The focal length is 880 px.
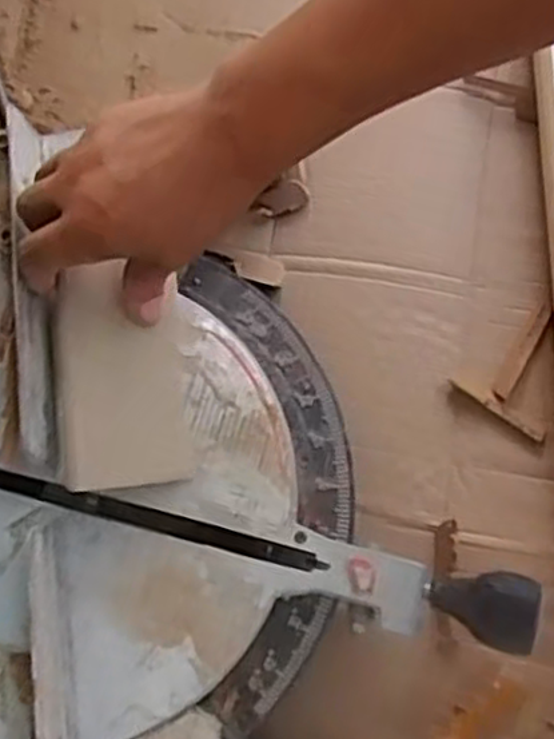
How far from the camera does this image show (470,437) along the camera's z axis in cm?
55.2

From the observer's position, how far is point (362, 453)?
54.9 cm

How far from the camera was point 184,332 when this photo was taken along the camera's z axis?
503mm

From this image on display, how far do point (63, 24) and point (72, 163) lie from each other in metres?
0.26

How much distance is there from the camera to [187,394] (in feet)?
1.63

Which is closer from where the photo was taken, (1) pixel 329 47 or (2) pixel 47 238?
(1) pixel 329 47

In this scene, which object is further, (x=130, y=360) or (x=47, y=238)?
(x=130, y=360)

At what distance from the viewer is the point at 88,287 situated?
0.49 meters

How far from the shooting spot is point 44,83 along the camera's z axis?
24.50 inches

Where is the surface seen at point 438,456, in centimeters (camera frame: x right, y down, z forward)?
(10.1, 5.3, 55.1)

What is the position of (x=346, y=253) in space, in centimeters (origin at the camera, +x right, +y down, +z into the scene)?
(4.6, -7.8, 57.6)

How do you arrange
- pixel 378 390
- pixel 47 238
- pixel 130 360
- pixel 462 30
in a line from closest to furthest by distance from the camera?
pixel 462 30 → pixel 47 238 → pixel 130 360 → pixel 378 390

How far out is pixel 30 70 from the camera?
625 mm

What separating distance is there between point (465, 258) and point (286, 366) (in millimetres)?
146

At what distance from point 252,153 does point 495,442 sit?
0.26 m

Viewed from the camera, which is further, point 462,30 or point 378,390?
point 378,390

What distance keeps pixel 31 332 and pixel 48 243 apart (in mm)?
66

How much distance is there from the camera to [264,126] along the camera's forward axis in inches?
15.16

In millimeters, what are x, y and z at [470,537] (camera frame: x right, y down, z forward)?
(116, 99, 535)

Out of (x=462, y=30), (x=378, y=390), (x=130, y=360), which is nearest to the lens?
(x=462, y=30)

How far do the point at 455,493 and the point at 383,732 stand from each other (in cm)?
14.2

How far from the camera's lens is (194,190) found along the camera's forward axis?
0.41 meters

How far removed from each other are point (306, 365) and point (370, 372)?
0.188ft
